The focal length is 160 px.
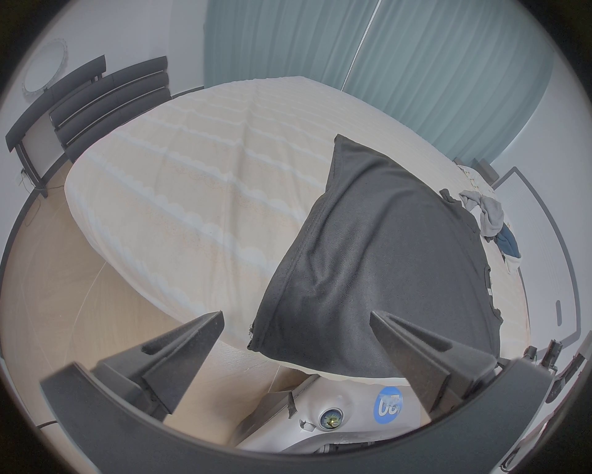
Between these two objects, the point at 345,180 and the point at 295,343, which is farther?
the point at 345,180

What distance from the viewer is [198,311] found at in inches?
4.99

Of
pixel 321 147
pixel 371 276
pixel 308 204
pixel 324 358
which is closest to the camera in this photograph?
pixel 324 358

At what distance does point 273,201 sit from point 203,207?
8.5cm

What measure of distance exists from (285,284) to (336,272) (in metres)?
0.056

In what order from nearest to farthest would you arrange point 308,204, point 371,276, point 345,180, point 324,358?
point 324,358 → point 371,276 → point 308,204 → point 345,180

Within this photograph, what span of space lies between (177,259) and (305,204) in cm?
16.4

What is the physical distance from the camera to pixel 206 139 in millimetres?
232

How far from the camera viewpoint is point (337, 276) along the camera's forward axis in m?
0.164

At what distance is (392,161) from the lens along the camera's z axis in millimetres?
349

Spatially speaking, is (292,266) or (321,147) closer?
(292,266)

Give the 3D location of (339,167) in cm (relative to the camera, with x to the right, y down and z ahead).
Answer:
(7.8, -12.1, 26.1)

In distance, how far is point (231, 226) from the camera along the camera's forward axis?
167 mm

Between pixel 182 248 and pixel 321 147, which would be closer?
pixel 182 248

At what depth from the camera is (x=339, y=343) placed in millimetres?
134

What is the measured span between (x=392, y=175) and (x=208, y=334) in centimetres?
41.0

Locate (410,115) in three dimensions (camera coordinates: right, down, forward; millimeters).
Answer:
(1020, -1068, 1001)

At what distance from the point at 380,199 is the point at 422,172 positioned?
0.356 metres

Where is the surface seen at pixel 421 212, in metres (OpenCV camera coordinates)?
(0.267, -0.052, 0.280)

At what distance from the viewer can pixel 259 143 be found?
10.04 inches

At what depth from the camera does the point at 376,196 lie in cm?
25.2

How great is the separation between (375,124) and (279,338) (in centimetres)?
79.5

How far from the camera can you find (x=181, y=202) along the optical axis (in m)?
0.164
